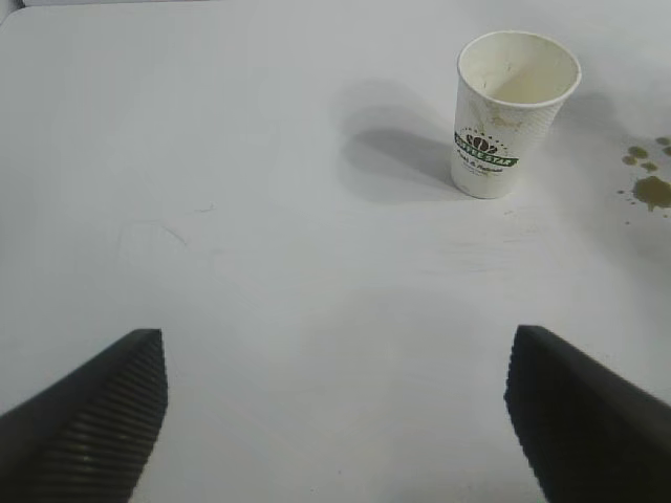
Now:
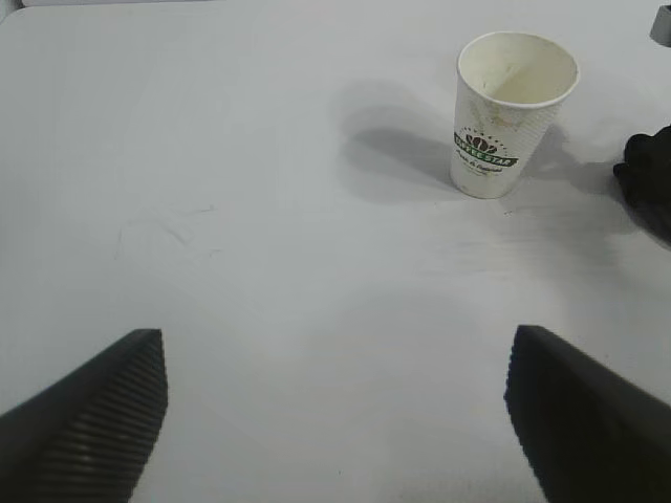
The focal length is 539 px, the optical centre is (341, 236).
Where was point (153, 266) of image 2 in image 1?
[153, 267]
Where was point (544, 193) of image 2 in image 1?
[545, 193]
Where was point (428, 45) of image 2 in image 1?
[428, 45]
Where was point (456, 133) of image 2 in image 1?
[457, 133]
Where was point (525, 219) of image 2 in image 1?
[526, 219]
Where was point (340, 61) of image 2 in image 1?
[340, 61]
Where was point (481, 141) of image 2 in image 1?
[482, 142]
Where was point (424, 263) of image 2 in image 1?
[424, 264]
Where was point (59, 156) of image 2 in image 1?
[59, 156]
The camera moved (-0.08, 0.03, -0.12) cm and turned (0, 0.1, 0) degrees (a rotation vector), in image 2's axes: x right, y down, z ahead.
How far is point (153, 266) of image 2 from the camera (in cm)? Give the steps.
Same point in image 1: (153, 267)
Lens distortion: small
Without the rotation = (153, 267) rotated by (0, -0.1, 0) degrees = (152, 267)
Shift in x = 152 − 153 = -1 px, too small to triangulate
Depth ≈ 42.7 cm
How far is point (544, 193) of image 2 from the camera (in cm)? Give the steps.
Same point in image 1: (545, 193)
Lens distortion: small
Without the rotation = (545, 193) rotated by (0, -0.1, 0) degrees = (544, 193)
Shift in x = 544 − 544 = 0 px, too small to triangulate
Depth ≈ 46.7 cm
